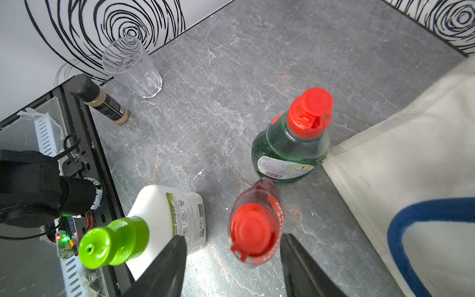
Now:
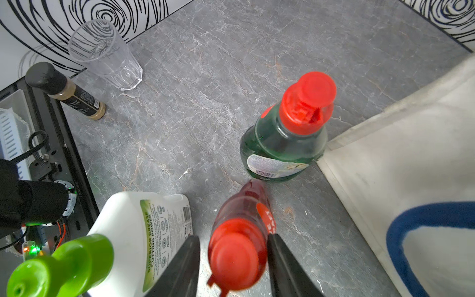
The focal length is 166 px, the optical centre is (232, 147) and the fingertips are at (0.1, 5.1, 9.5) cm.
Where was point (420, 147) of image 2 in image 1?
[414, 151]
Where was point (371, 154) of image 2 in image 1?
[372, 159]
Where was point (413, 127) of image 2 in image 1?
[406, 133]
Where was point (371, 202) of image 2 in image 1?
[374, 203]
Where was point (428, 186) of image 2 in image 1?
[421, 186]
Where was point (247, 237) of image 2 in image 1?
[262, 215]
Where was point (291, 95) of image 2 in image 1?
[296, 105]
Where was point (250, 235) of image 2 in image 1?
[264, 214]
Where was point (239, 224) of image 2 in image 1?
[255, 207]
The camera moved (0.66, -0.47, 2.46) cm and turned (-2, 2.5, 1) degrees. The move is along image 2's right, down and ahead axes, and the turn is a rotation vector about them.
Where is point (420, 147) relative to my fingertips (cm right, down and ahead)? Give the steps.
Match in image 1: (414, 151)
Lens distortion: small
Without the rotation = (414, 151) rotated by (2, -2.5, -1) degrees = (399, 142)
Shift in x = 399 - 420 = -21 px
Pixels from centre = 399 - 232 = 167 px
Depth = (focal length * move right - pixels from centre * move ahead) / shift = (166 * 0.66 - 167 * 2.46) / (-21) = (109.56 - 410.82) / (-21) = -301.26 / (-21) = 14.3 cm
Right of the camera = (x - centre x) * depth / focal length = (420 - 232) * 14.3 / 166 = 16.2 cm
Down from the camera = (y - centre y) * depth / focal length = (147 - 147) * 14.3 / 166 = 0.0 cm
Offset = (right, down, depth) - fingertips = (16.2, 0.0, 14.3) - (0.1, 5.1, 9.5) = (16.1, -5.1, 4.8) cm
Between the fingers? no
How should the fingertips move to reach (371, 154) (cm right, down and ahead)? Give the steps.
Match in image 1: (372, 159)
Lens distortion: small
Without the rotation = (372, 159) rotated by (2, -2.5, -1) degrees = (360, 151)
Shift in x = 360 - 371 = -11 px
Pixels from centre = 360 - 232 = 128 px
Depth = (focal length * move right - pixels from centre * move ahead) / shift = (166 * 0.66 - 128 * 2.46) / (-11) = (109.56 - 314.88) / (-11) = -205.32 / (-11) = 18.7 cm
Right of the camera = (x - centre x) * depth / focal length = (371 - 232) * 18.7 / 166 = 15.7 cm
Down from the camera = (y - centre y) * depth / focal length = (154 - 147) * 18.7 / 166 = 0.8 cm
Offset = (right, down, depth) - fingertips = (15.7, 0.8, 18.7) - (0.1, 5.1, 9.5) = (15.6, -4.3, 9.2) cm
Between the fingers? no
